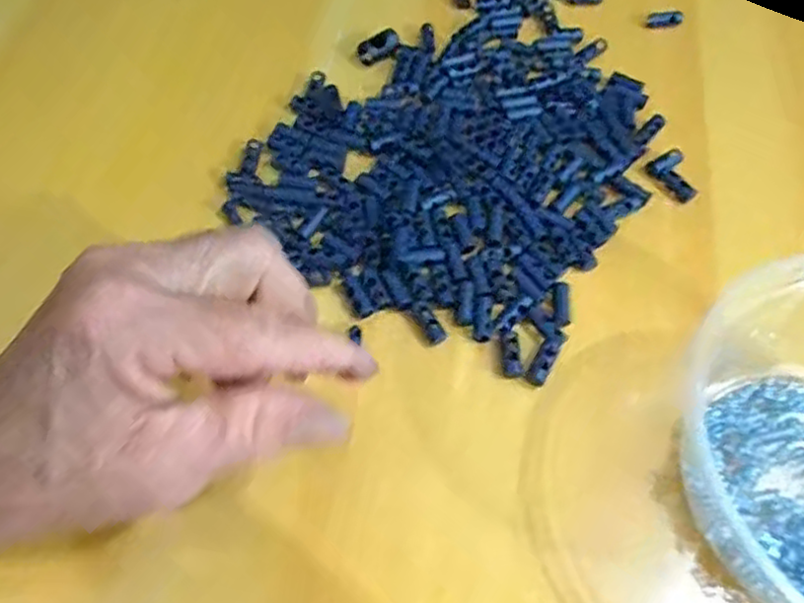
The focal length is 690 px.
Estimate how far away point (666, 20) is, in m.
0.388
